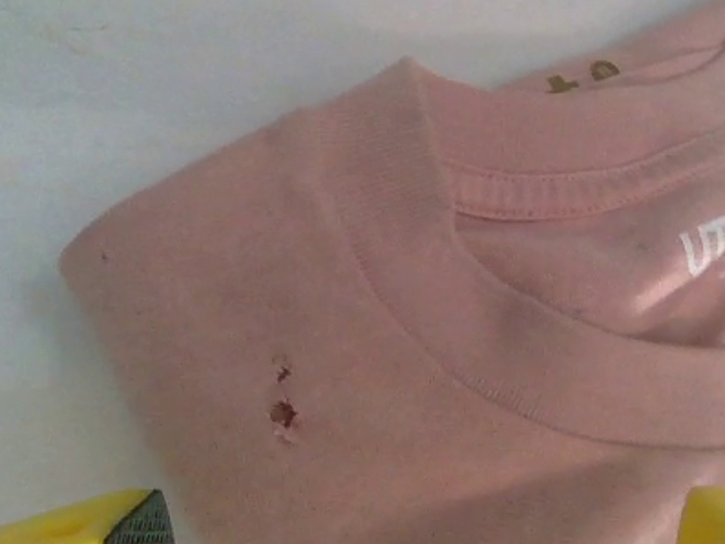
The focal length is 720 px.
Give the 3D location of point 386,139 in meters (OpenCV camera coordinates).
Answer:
(0.005, -0.029, 0.157)

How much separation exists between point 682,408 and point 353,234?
0.087 m

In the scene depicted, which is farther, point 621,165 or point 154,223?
point 621,165

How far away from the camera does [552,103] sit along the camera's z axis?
170mm

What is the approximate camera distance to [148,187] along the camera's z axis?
151 mm

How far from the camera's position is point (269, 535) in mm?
141

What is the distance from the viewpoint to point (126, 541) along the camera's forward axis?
84 mm

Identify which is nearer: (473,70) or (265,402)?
(265,402)

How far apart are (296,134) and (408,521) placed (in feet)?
0.274

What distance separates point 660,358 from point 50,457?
13.3 cm

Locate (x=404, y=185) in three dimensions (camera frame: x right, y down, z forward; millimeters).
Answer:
(9, -19, 154)

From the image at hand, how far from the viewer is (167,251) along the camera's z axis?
0.144m

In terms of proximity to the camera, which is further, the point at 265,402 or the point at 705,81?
the point at 705,81

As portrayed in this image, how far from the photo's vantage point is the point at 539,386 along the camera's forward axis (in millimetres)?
154

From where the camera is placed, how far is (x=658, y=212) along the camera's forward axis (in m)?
0.168

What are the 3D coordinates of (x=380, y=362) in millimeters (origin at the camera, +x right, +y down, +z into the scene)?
(4, 18, 147)

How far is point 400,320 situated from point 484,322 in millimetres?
19

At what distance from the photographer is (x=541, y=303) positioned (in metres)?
0.156

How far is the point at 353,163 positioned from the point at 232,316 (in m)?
0.041

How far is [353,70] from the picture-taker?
6.76 inches

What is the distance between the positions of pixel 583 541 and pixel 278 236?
0.089 m
